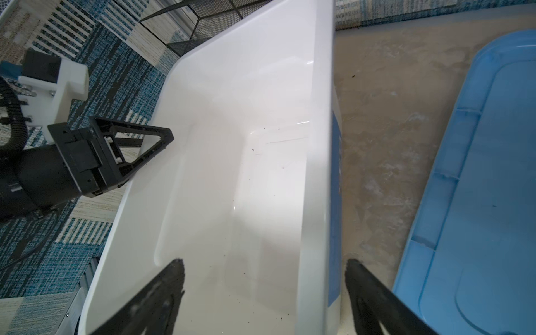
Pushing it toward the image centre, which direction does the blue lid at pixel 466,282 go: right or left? Left.
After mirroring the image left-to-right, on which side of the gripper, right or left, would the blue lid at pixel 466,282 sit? Left.
